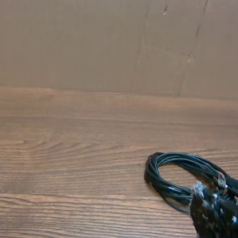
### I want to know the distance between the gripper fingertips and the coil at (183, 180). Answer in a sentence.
The gap between the jaw tips and the coil at (183, 180) is about 291 mm.

